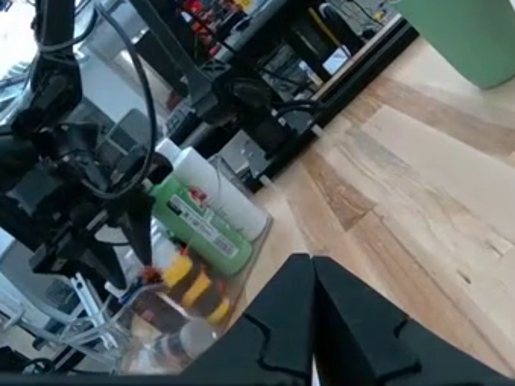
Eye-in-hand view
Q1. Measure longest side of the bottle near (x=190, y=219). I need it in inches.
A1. 5.4 inches

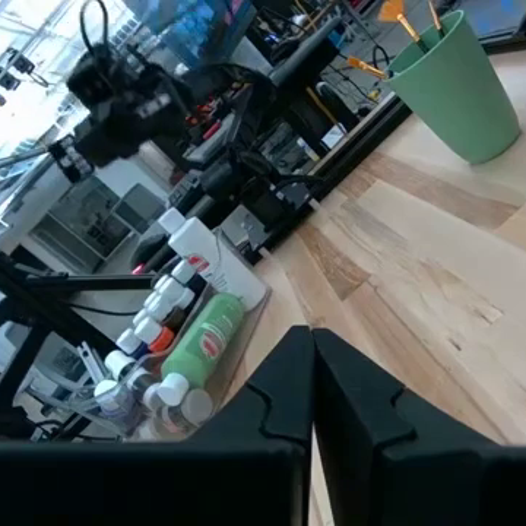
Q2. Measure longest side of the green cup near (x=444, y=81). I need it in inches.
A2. 5.4 inches

